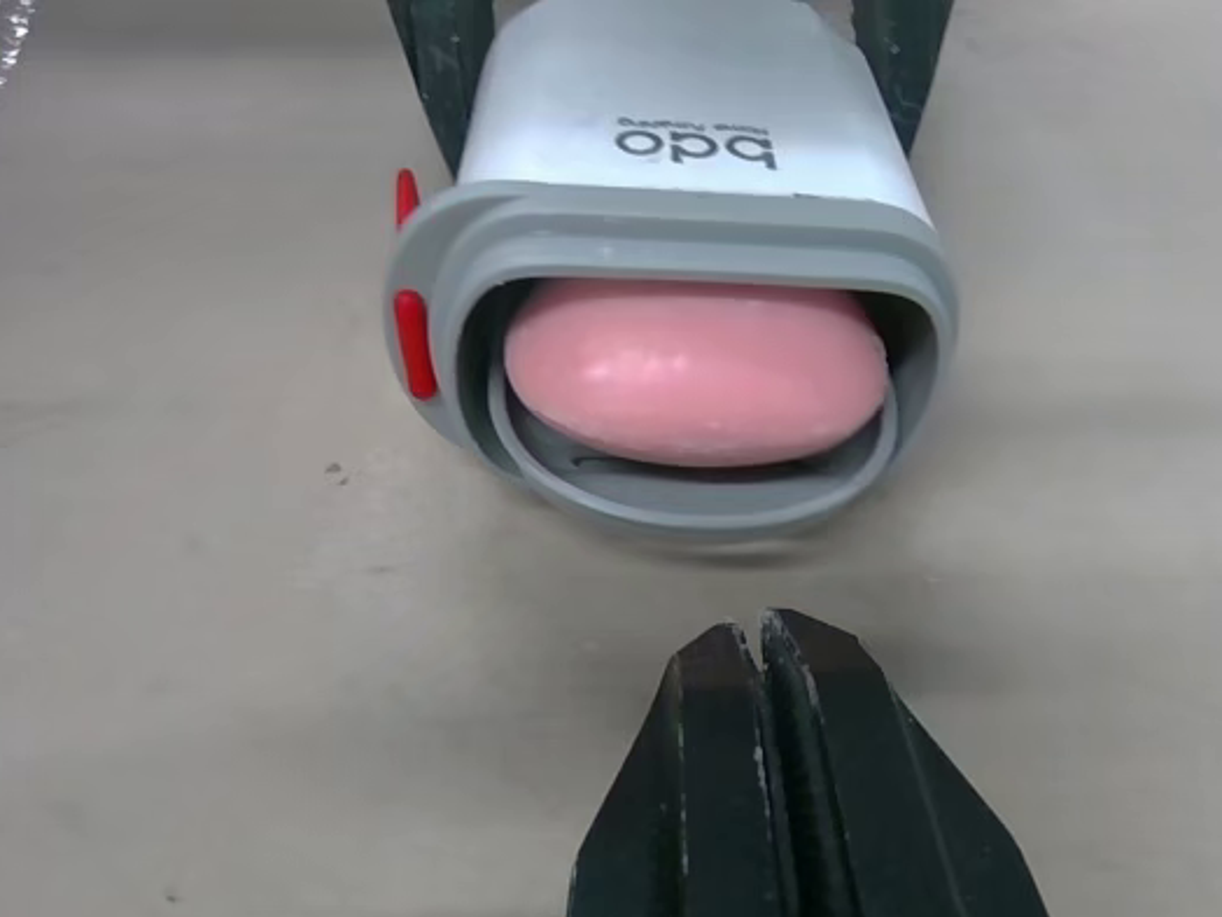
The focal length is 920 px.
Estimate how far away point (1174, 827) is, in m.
0.12
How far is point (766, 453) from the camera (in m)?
0.12
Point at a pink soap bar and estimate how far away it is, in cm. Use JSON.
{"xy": [656, 372], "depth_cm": 11.2}
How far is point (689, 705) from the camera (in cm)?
7.5
